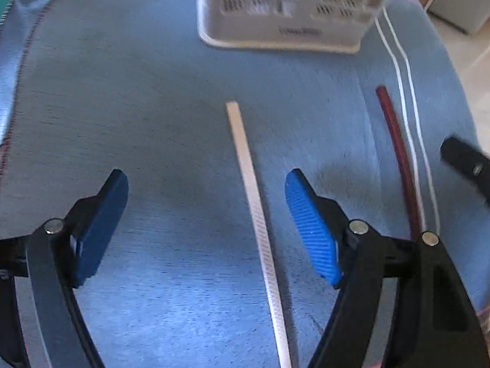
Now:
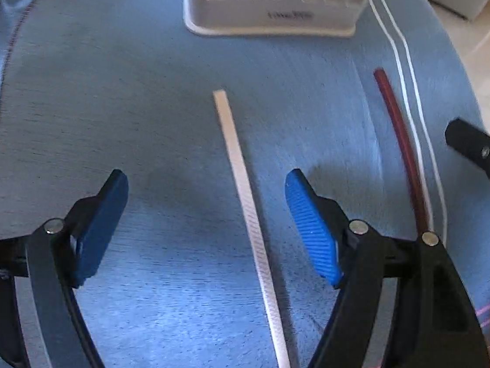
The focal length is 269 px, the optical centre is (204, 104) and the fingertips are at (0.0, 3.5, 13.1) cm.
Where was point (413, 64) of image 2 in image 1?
[414, 82]
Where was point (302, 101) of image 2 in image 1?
[309, 115]
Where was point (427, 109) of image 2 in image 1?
[425, 126]
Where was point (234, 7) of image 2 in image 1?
[248, 22]
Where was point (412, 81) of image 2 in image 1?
[412, 98]
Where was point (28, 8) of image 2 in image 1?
[44, 10]
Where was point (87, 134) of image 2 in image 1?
[102, 139]
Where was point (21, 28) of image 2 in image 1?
[37, 30]
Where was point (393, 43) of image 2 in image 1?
[396, 62]
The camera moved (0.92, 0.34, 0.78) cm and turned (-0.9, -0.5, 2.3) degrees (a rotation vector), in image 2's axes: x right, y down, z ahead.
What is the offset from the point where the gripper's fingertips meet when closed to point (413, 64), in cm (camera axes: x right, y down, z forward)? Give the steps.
In image 1: (414, 82)
Lens distortion: too large to triangulate
Estimated depth ≈ 16.4 cm
Right of the camera ≈ 16.6 cm
Down from the camera ≈ -3.2 cm
Offset = (right, down, depth) − fingertips = (16.6, -3.2, 16.4) − (0.0, 3.5, 13.1) = (16.6, -6.7, 3.3) cm
Is that point where the fingertips would close? no
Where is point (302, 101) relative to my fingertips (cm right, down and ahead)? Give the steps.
In image 1: (309, 115)
Lens distortion: small
With the camera's turn undone = (309, 115) rotated by (0.9, 0.5, -2.3) degrees = (312, 107)
Shift in x = 312 − 302 = 10 px
Pixels from centre = 312 − 204 = 108 px
Depth = (focal length × move right − pixels from centre × move ahead) / shift = (269 × 0.92 − 108 × 0.78) / 10 = (247.48 − 84.24) / 10 = 163.24 / 10 = 16.3 cm
Right of the camera ≈ 6.2 cm
Down from the camera ≈ -0.2 cm
Offset = (right, down, depth) − fingertips = (6.2, -0.2, 16.3) − (0.0, 3.5, 13.1) = (6.2, -3.7, 3.2) cm
Is that point where the fingertips would close? no
